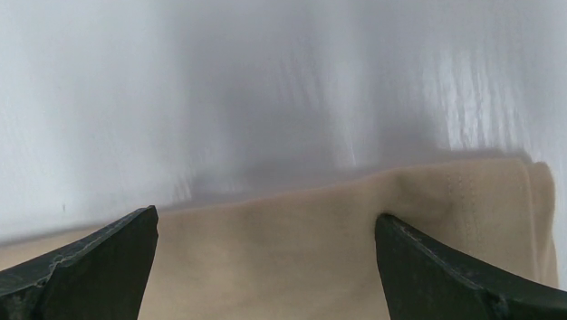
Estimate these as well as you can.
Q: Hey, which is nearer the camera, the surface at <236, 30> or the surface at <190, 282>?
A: the surface at <236, 30>
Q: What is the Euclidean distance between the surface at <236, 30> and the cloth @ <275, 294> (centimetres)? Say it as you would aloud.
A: eleven centimetres
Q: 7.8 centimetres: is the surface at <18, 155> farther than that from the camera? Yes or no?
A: yes
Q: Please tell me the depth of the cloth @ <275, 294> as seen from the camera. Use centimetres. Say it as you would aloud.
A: seventeen centimetres
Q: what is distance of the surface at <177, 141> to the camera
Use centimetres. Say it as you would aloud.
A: sixteen centimetres
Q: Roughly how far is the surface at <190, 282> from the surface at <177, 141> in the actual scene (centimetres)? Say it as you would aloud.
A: seven centimetres
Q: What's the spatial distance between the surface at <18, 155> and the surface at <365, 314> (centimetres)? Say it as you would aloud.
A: seventeen centimetres
